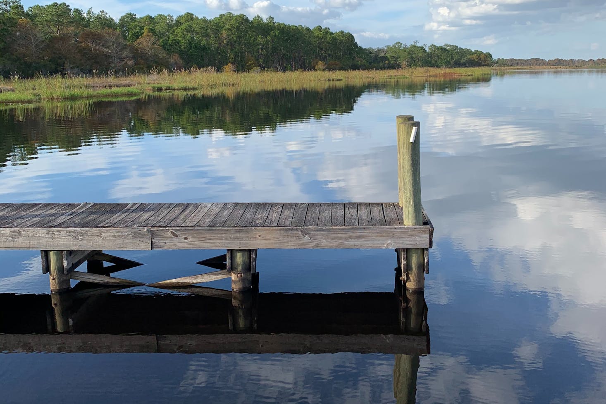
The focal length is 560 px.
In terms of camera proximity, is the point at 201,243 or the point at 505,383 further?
the point at 201,243

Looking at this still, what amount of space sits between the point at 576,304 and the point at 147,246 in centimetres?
532

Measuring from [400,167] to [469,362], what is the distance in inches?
104

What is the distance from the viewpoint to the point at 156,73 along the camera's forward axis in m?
53.0

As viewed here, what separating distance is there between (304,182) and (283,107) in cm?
1933

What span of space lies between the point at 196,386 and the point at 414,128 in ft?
12.9

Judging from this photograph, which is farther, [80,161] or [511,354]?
[80,161]

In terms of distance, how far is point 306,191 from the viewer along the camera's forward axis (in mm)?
12602

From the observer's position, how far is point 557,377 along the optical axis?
5.36 meters

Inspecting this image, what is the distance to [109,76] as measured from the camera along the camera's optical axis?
52.7 meters

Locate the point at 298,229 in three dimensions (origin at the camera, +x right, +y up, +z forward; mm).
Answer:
(-53, -332, 6824)

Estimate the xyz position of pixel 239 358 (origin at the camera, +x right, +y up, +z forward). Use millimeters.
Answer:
(-664, -1647, 5902)

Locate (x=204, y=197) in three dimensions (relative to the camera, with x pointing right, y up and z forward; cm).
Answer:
(-216, 10, 1230)

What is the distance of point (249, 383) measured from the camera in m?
5.39

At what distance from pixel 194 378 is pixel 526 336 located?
359 cm

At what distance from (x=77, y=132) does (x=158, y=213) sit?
17343mm

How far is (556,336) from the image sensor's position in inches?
242

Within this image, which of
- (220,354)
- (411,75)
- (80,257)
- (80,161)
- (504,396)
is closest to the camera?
(504,396)

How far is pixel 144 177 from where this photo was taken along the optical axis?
575 inches

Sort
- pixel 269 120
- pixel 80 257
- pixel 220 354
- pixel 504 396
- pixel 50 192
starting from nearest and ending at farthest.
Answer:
pixel 504 396
pixel 220 354
pixel 80 257
pixel 50 192
pixel 269 120

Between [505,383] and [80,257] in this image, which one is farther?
[80,257]

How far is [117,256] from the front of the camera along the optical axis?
8695 mm

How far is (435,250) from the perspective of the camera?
8.81m
